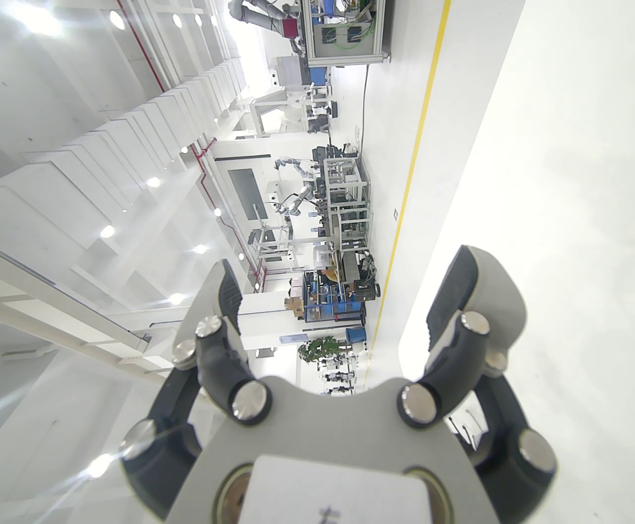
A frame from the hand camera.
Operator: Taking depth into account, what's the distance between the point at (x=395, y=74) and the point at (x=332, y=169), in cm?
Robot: Close to 221.3 cm.
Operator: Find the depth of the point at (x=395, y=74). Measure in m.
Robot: Somewhere near 2.397 m.
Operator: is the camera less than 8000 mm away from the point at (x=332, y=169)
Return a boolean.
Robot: True
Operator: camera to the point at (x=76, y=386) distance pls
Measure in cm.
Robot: 362.1 cm or so.
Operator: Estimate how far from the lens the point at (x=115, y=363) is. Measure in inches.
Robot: About 171.3 in.
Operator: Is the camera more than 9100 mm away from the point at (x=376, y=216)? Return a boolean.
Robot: False
